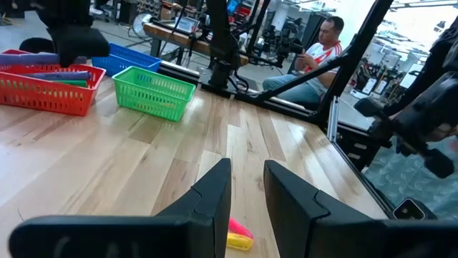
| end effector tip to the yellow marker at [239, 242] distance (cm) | 19.2 |
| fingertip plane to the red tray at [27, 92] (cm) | 25.0 |
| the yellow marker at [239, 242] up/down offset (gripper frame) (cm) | 15.6 down |
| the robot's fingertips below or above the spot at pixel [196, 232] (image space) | above |
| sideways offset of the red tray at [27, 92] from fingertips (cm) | 32.0 left |
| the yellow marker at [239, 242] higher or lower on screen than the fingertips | lower |
